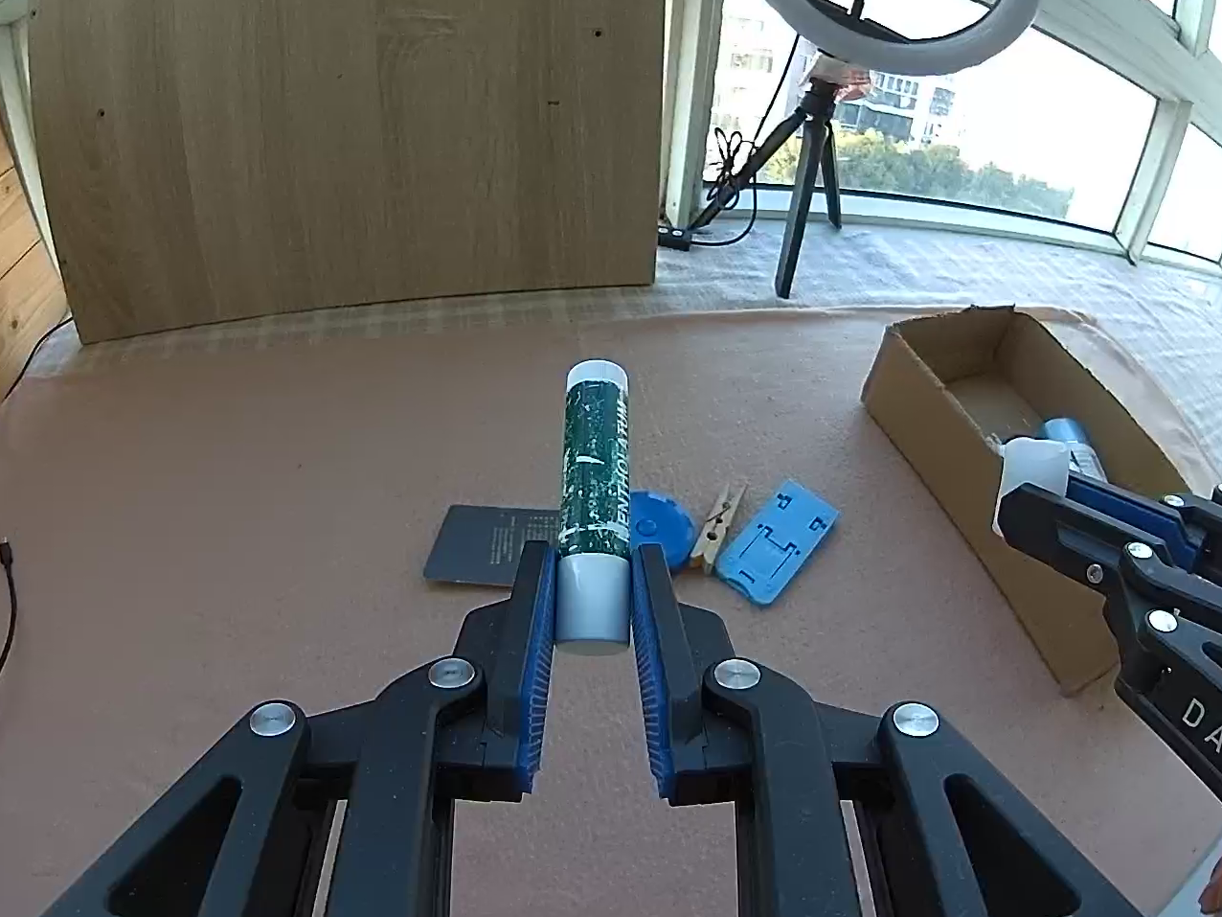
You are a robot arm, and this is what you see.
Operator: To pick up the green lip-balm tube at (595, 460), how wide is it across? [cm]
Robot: ~1.5 cm
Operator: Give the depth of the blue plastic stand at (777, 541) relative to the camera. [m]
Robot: ~0.298 m
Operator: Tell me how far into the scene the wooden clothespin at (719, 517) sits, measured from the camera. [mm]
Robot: ~303 mm
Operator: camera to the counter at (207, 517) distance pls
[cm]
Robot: ~29.3 cm
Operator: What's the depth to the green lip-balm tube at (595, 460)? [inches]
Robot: ~5.1 in
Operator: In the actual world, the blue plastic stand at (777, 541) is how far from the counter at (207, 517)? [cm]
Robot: ~32.9 cm
